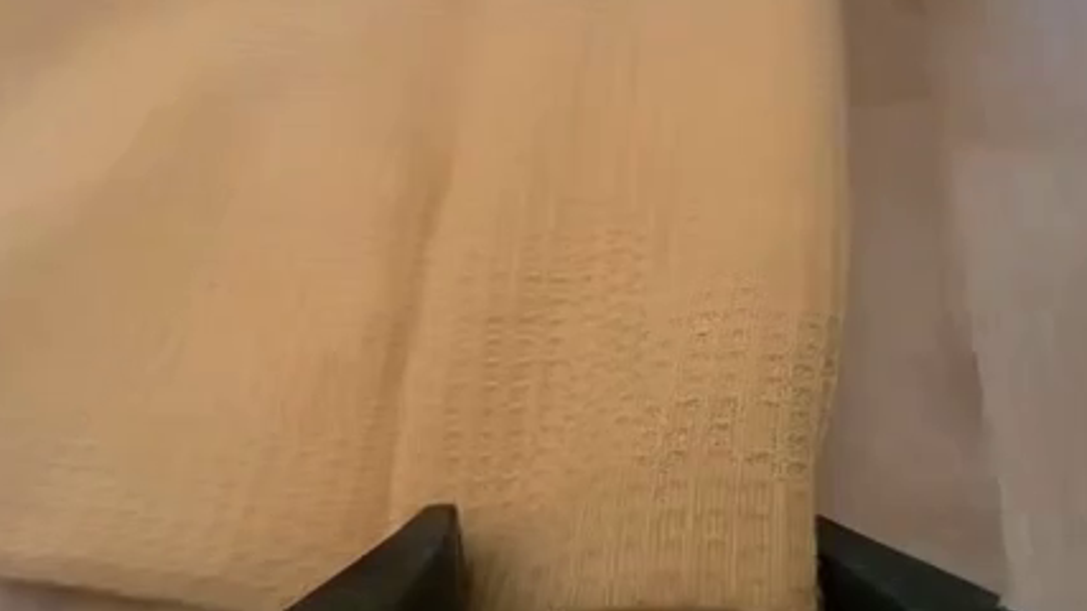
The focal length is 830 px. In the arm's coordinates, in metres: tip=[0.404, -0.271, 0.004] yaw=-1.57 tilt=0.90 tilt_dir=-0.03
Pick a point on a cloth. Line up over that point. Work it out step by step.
Cloth: pixel (245, 245)
Spot straight below the gripper: (607, 553)
Offset right in the image ≈ -0.060 m
Offset up in the image ≈ 0.058 m
Image right, in the arm's axes = (cos(yaw), sin(yaw)) = (cos(-1.57), sin(-1.57)) = (0.001, -1.000)
Image up, in the arm's axes = (-sin(yaw), cos(yaw)) = (1.000, 0.001)
Move = offset right · image right + offset up · image up = -0.060 · (0.001, -1.000) + 0.058 · (1.000, 0.001) = (0.058, 0.060) m
Goal = tip + move = (0.404, -0.271) + (0.058, 0.060) = (0.462, -0.211) m
Length of the move = √(0.058² + 0.060²) = 0.083 m
Already lined up (within 0.02 m)? 0.083 ≥ 0.02, so no
